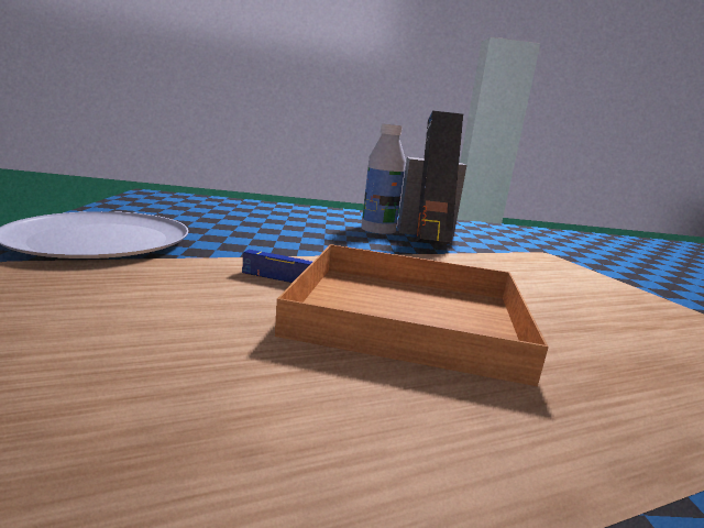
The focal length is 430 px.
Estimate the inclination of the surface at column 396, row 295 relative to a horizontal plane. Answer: 0 degrees
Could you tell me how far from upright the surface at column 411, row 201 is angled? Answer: 0 degrees
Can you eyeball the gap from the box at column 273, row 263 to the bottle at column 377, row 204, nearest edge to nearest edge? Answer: 0.240 metres
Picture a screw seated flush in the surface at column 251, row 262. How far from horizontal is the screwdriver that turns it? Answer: 0 degrees
